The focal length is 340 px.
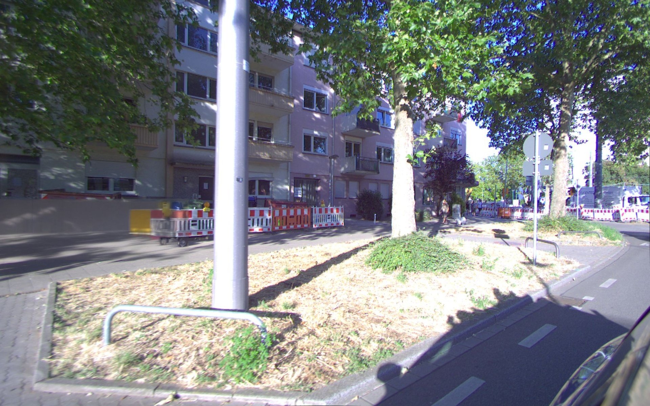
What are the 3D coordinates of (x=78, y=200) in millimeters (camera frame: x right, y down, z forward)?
(-7196, 51, 9990)

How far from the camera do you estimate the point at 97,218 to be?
31.1 ft

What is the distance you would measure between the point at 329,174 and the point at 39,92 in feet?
58.1

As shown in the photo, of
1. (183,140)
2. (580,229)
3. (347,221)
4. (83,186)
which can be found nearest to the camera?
(580,229)

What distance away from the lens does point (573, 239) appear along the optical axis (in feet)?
40.2

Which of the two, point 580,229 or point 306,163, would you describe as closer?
point 580,229

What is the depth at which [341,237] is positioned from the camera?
12851 mm

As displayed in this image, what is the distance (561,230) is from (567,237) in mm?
1199

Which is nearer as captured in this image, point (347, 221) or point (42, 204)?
point (42, 204)

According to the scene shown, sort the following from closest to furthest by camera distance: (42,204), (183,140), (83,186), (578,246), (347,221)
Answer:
(42,204) → (578,246) → (83,186) → (183,140) → (347,221)

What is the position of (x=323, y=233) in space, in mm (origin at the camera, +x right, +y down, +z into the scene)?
(118, 1383, 14046)

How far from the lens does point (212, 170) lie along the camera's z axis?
58.3 ft

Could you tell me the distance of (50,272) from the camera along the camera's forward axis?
269 inches

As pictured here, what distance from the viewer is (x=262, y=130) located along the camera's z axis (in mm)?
23494

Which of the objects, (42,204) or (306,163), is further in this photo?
(306,163)

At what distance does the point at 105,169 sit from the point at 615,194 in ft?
152

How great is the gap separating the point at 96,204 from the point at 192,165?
6.93 meters

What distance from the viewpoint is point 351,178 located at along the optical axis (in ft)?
80.2

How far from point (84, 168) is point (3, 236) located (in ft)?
17.0

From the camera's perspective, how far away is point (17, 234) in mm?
10471

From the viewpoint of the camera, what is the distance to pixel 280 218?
1660cm

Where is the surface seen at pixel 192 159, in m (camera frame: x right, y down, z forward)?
(-6.53, -1.97, 17.10)

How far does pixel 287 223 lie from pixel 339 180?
25.9 ft
